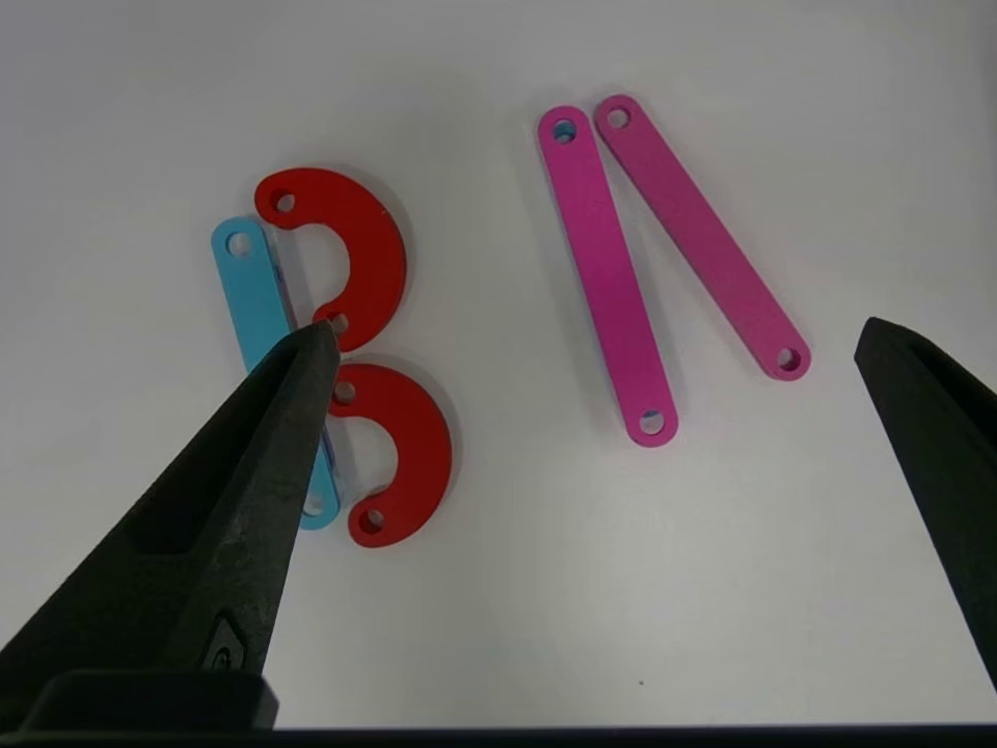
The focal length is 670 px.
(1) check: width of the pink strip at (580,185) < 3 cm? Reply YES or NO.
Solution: YES
